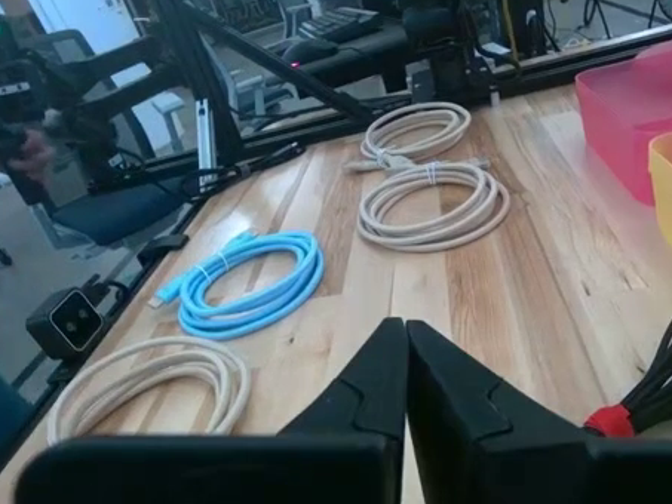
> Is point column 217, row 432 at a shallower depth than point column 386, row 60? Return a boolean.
True
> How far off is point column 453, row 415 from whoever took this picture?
0.067m
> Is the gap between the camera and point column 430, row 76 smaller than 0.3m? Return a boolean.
False
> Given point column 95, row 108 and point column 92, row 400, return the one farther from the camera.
Point column 95, row 108
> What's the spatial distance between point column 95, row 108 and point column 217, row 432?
0.692m
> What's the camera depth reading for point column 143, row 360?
0.410m
